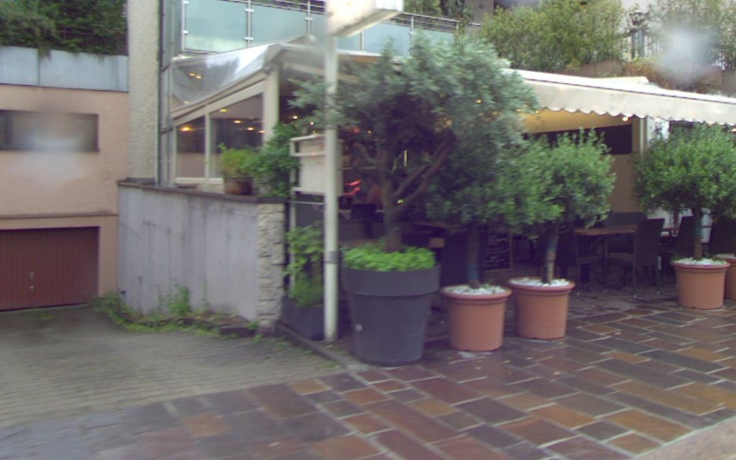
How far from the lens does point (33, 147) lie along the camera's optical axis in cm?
1936

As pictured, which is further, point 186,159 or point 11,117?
point 186,159

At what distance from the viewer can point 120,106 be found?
800 inches

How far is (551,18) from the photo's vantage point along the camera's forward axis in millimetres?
11862

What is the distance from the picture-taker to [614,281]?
29.4 ft

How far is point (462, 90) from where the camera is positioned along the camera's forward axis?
468 cm

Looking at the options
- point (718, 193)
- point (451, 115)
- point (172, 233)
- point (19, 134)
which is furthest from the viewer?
point (19, 134)

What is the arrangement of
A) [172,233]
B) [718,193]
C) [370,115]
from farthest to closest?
[172,233], [718,193], [370,115]

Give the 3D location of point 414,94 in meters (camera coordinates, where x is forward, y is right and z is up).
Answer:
(4.93, 0.34, 0.95)

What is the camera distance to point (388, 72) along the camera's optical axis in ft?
17.0

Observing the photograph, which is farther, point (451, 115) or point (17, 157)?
point (17, 157)

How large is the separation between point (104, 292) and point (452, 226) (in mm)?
16927

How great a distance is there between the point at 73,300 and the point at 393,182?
56.6 ft

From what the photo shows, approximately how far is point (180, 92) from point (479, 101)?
9.04 metres

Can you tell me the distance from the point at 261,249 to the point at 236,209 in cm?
101

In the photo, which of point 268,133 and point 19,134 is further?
point 19,134

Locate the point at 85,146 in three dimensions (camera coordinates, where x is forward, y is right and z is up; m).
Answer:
(20.15, -8.06, 2.33)

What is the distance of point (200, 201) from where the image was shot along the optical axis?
30.5 ft

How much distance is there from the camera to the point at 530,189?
5.40 meters

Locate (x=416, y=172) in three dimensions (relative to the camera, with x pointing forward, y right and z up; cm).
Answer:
(553, 39, 45)

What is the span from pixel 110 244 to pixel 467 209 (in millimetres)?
17206

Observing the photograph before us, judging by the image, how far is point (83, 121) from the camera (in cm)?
2481

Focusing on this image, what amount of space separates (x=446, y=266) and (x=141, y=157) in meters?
12.8
